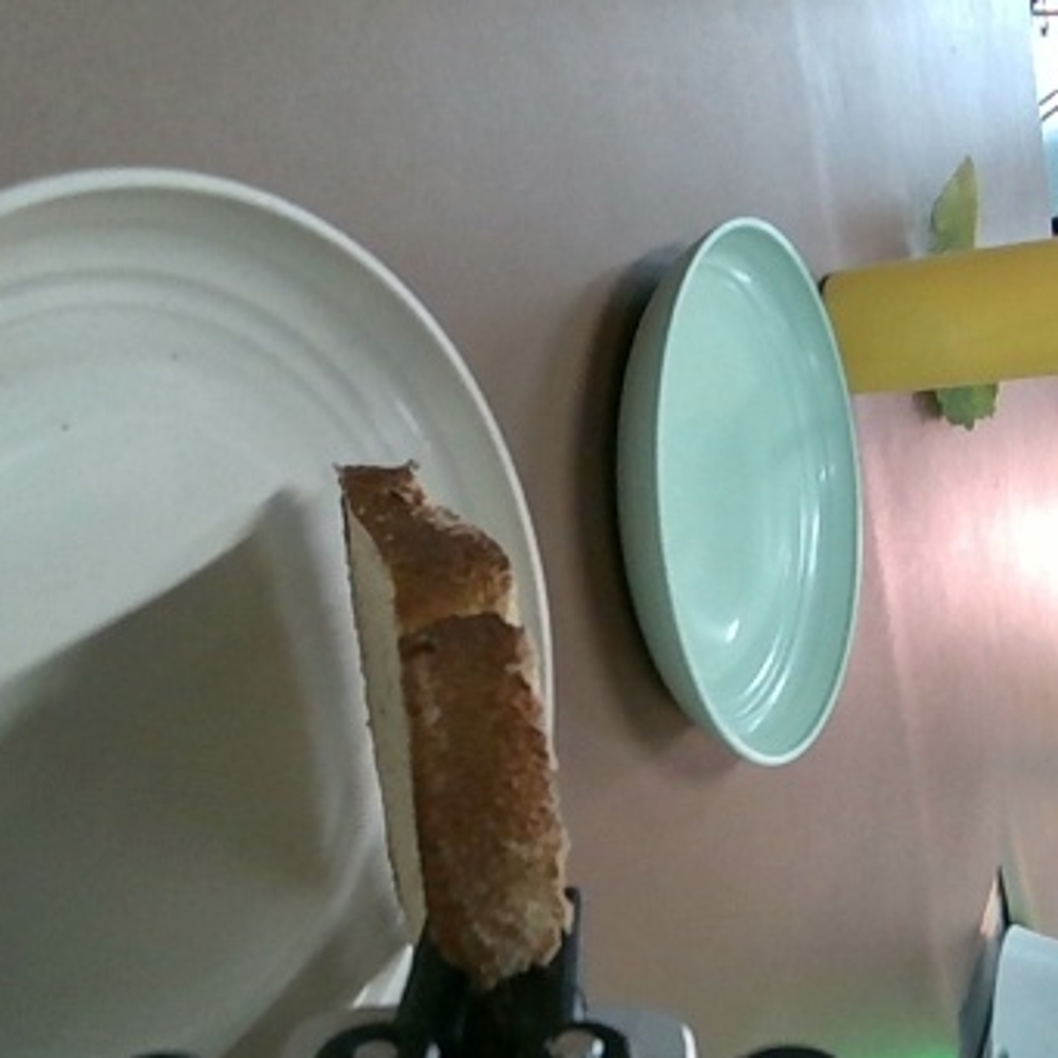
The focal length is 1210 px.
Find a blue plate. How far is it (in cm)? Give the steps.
Position in the image: (736, 457)
Opposite edges: (739, 221), (739, 752)
Size in the image = 752 - 221 = 531 px
Actual size ≈ 19.4 cm
Depth = focal length · actual size / size in the image = 1210 · 19.4 / 531 = 44.2 cm
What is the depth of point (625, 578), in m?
0.402
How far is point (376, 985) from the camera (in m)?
0.266
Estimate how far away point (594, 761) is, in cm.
37.7
